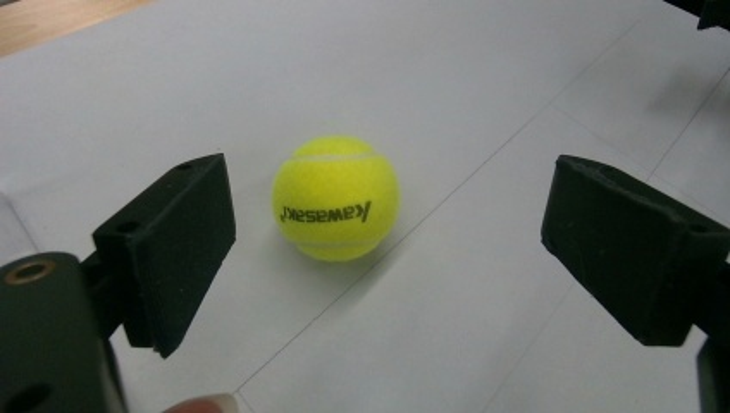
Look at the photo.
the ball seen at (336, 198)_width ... 6 centimetres
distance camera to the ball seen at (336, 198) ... 17 centimetres
